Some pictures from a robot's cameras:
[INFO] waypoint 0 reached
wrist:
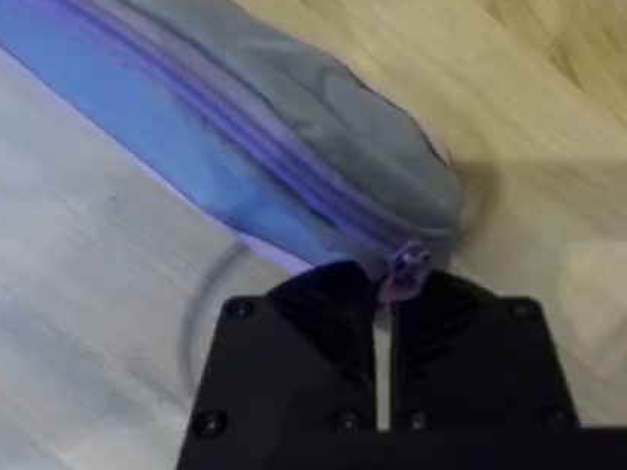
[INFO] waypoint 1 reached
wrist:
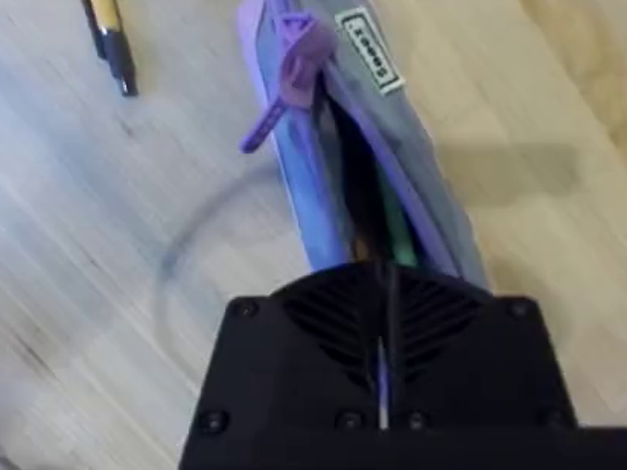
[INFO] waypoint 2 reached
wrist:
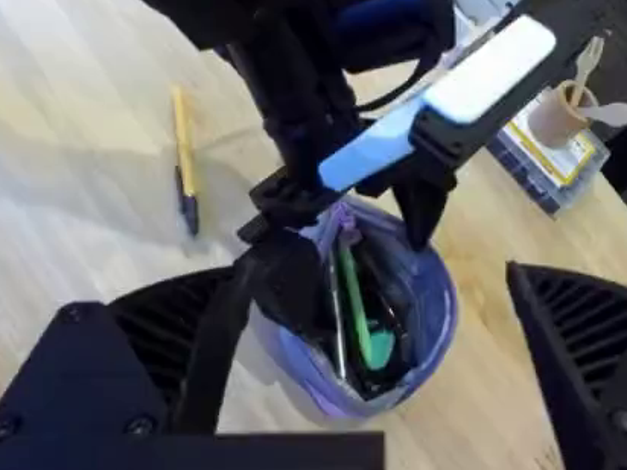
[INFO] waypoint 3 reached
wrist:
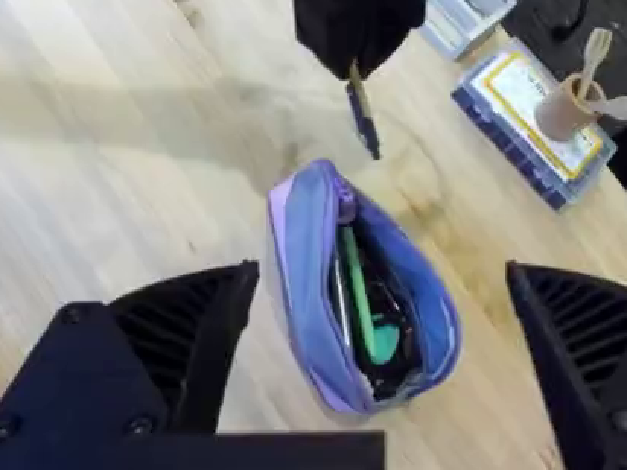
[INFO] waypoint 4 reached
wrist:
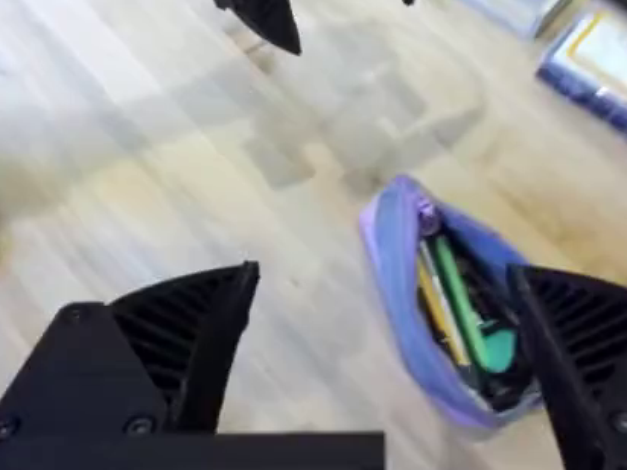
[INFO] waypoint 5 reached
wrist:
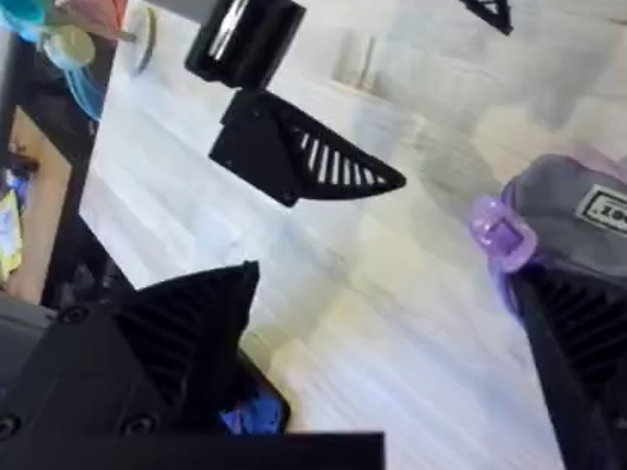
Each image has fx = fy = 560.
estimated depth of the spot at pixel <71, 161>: 1.482 m
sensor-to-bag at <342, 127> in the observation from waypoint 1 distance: 0.222 m
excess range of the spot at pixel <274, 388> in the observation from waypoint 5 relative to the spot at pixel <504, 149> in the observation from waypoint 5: 0.177 m
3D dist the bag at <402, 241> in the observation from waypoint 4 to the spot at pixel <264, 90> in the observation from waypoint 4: 0.254 m
